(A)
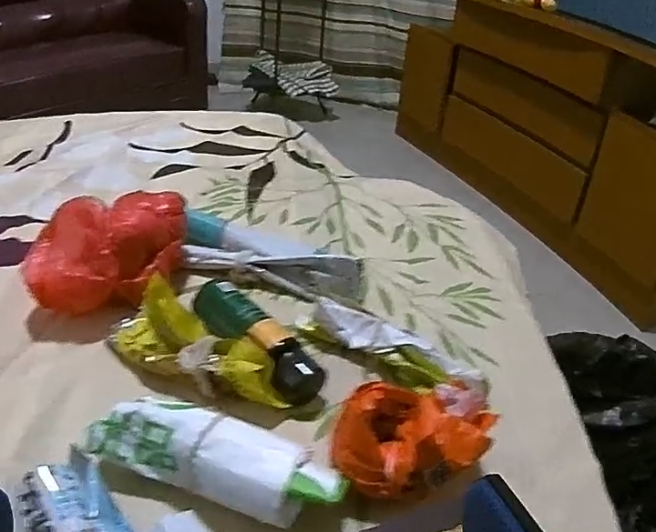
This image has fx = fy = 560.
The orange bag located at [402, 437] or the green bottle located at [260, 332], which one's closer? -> the orange bag
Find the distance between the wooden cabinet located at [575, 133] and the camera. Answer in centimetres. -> around 147 cm
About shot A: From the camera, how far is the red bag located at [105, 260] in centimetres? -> around 24 cm
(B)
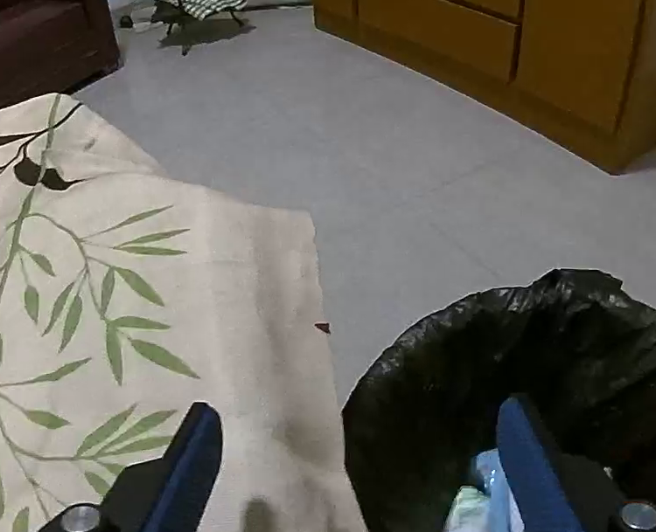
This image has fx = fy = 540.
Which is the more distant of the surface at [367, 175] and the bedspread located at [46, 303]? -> the surface at [367, 175]
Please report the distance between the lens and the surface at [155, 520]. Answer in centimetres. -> around 8 cm
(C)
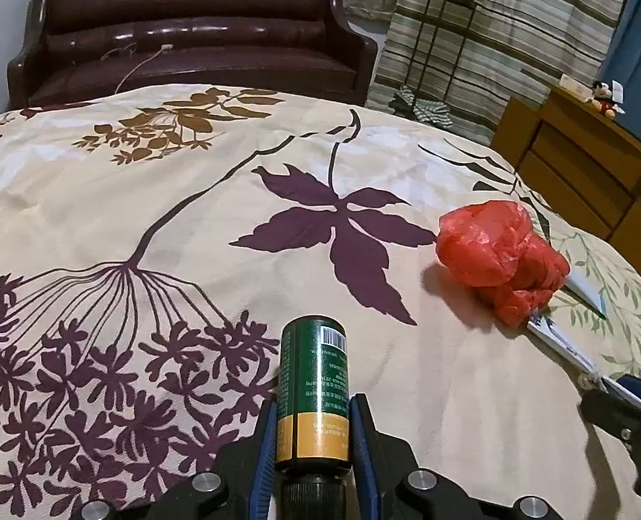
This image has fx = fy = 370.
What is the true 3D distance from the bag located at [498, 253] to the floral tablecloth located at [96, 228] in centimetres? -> around 21 cm
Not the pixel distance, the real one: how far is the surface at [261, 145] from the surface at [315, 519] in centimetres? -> around 26 cm
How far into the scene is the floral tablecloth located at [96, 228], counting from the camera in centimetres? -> around 18 cm
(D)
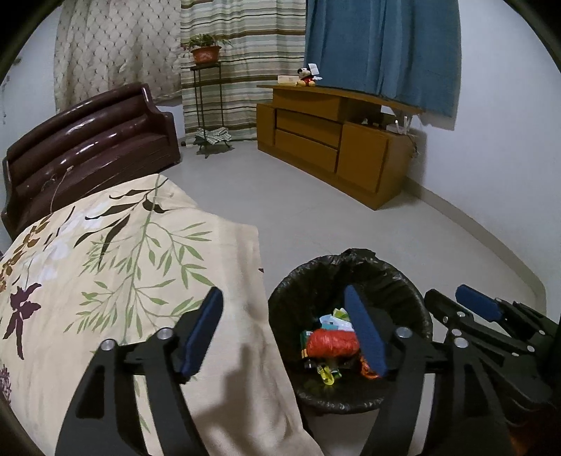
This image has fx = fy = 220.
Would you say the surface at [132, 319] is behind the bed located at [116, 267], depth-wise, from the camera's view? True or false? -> false
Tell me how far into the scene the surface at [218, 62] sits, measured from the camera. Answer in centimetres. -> around 151 cm
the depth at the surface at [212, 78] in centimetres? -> around 165 cm
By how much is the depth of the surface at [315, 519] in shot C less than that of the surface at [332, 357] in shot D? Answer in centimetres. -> 20 cm
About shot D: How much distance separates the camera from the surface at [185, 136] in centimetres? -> around 218 cm
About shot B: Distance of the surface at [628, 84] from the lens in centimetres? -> around 103 cm
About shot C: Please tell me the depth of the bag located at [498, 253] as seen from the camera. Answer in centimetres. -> around 17 cm
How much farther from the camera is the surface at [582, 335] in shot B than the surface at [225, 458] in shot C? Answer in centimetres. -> 22 cm
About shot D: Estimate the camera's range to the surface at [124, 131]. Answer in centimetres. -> around 152 cm
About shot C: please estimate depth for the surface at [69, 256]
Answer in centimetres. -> around 16 cm
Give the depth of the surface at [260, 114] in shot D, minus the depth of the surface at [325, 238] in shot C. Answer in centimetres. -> 153 cm
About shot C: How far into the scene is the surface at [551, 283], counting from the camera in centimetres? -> around 18 cm
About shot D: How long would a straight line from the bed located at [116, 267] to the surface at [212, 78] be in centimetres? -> around 225 cm
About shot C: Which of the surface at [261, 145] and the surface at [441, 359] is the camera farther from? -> the surface at [261, 145]
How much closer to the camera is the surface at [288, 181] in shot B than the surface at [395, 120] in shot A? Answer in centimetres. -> 122 cm
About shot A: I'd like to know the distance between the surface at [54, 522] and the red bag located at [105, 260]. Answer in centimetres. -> around 13 cm
